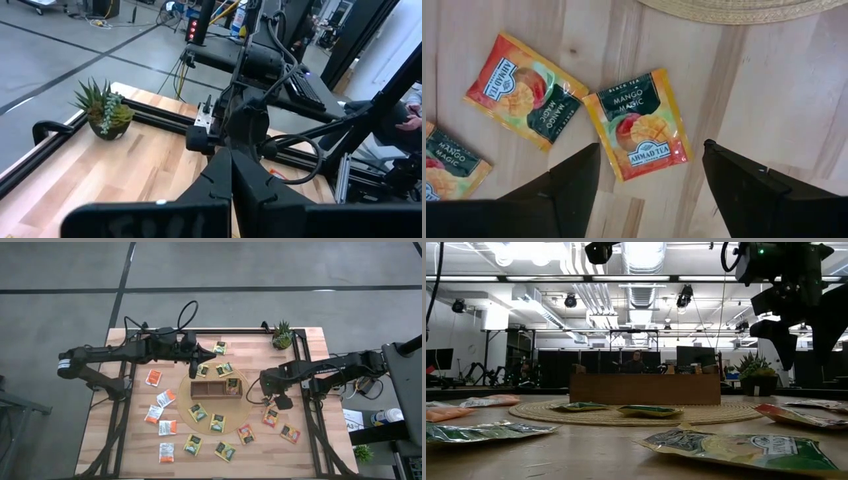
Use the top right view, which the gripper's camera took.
the orange-red sachet seen at [637, 124], width
Use a full sentence.
Answer:
The orange-red sachet seen at [637, 124] is roughly 6.4 cm across.
